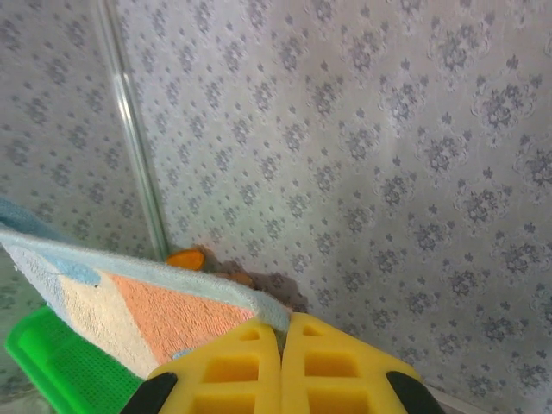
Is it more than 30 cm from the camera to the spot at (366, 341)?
Yes
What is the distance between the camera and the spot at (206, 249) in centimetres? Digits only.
85.2
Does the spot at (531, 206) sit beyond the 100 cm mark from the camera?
No
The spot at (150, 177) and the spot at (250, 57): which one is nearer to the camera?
spot at (250, 57)
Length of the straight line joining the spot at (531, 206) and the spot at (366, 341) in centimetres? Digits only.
39.4
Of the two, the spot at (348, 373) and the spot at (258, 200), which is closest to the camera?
spot at (348, 373)
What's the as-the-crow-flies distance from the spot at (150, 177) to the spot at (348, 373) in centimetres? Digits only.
85.1
